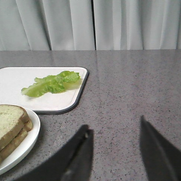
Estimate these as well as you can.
- end effector lateral offset to the lettuce at (51, 83): 0.173 m to the left.
- required lateral move for the bread at (5, 120): Left.
